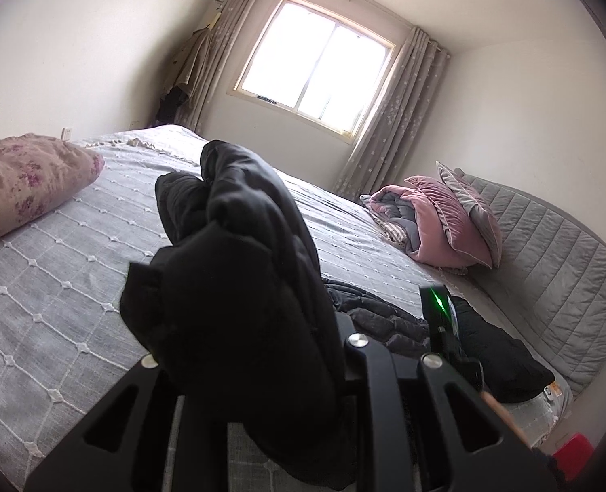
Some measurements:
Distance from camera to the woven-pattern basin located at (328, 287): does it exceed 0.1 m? Not in frame
Can you tell me which is farther away, the black padded jacket located at (236, 269) or pixel (445, 104)? pixel (445, 104)
Could you tell me how far apart pixel (439, 92) and pixel (141, 55) really are? In meters, please. Digits only. 3.0
From the camera's point of view, which is nearer: the pink quilt or pixel (268, 97)? pink quilt
